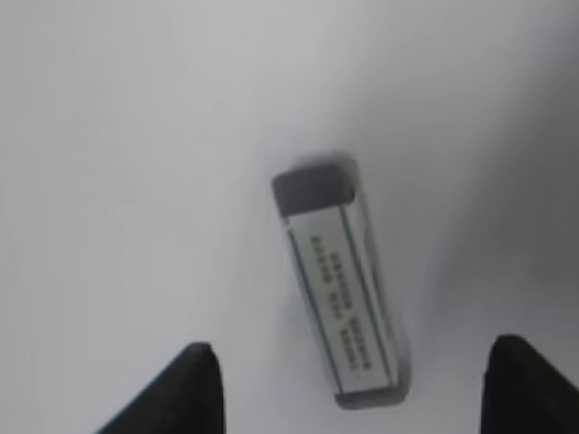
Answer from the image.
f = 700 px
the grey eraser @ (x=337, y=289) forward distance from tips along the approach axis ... 1 inch
